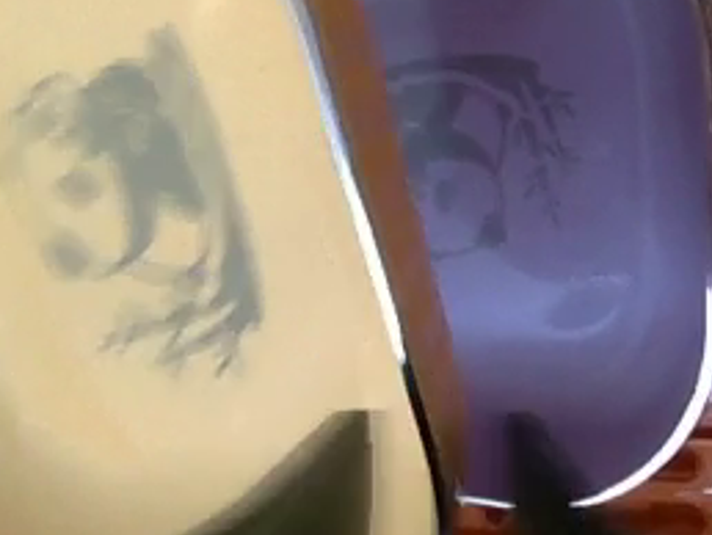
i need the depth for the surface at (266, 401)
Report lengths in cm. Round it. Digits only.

17

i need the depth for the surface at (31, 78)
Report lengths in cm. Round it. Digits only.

17

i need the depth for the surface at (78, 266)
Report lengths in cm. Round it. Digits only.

18

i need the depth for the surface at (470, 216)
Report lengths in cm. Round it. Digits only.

26

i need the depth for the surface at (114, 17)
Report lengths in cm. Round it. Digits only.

16

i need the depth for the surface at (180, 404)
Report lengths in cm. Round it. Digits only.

18

